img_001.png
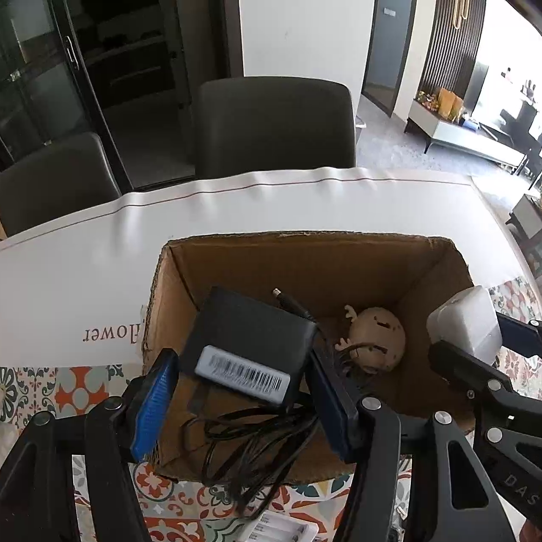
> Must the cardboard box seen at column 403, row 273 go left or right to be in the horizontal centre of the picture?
Left.
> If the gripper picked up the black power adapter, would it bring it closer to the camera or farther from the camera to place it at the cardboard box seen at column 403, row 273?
Farther.
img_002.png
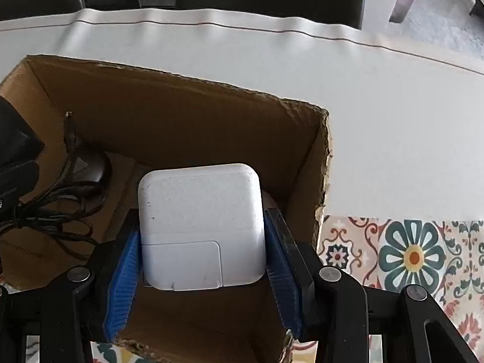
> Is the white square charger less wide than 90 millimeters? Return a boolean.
True
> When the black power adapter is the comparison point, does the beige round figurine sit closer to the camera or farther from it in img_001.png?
Farther.
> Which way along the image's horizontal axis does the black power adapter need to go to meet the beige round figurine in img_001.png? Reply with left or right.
Right.
